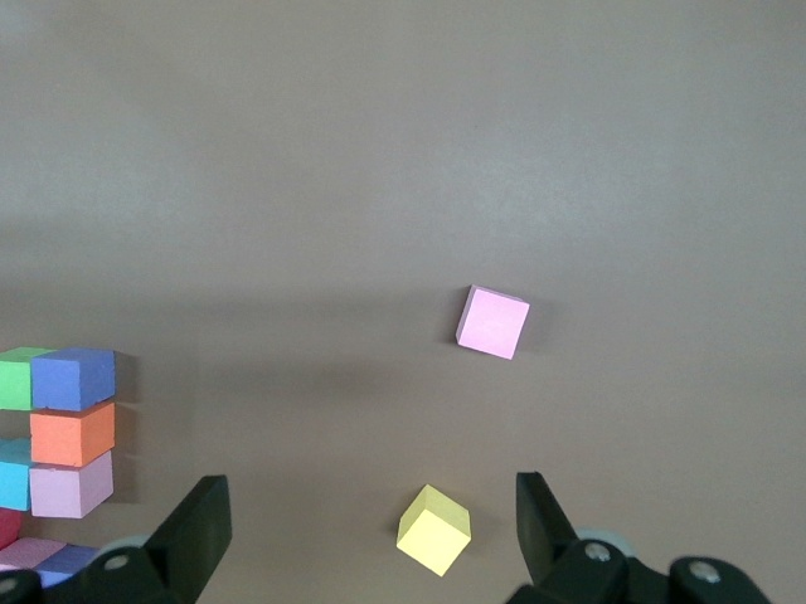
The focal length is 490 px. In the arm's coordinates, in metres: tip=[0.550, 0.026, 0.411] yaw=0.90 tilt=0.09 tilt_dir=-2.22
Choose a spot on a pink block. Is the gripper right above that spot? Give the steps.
Pink block: at (494, 315)
Going straight down, the gripper lands at: (424, 313)
Gap right in the picture ≈ 0.076 m
Gap up in the picture ≈ 0.005 m
Picture right, in the arm's axes = (cos(yaw), sin(yaw)) = (cos(0.90), sin(0.90)) = (0.622, 0.783)
Picture up, in the arm's axes = (-sin(yaw), cos(yaw)) = (-0.783, 0.622)
Move = gap right × picture right + gap up × picture up = 0.076 × (0.622, 0.783) + 0.005 × (-0.783, 0.622) = (0.043, 0.063) m
Goal = tip + move = (0.550, 0.026) + (0.043, 0.063) = (0.593, 0.089) m
Distance to move = √(0.043² + 0.063²) = 0.076 m
Lined up (within 0.02 m)? 0.076 ≥ 0.02, so no
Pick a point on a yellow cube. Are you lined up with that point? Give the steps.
Yellow cube: at (435, 525)
Going straight down, the gripper lands at: (424, 313)
Gap right in the picture ≈ 0.013 m
Gap up in the picture ≈ -0.234 m
Picture right, in the arm's axes = (cos(yaw), sin(yaw)) = (cos(0.90), sin(0.90)) = (0.622, 0.783)
Picture up, in the arm's axes = (-sin(yaw), cos(yaw)) = (-0.783, 0.622)
Move = gap right × picture right + gap up × picture up = 0.013 × (0.622, 0.783) + (-0.234) × (-0.783, 0.622) = (0.191, -0.135) m
Goal = tip + move = (0.550, 0.026) + (0.191, -0.135) = (0.741, -0.109) m
Distance to move = √(0.191² + (-0.135)²) = 0.234 m
Lined up (within 0.02 m)? 0.234 ≥ 0.02, so no
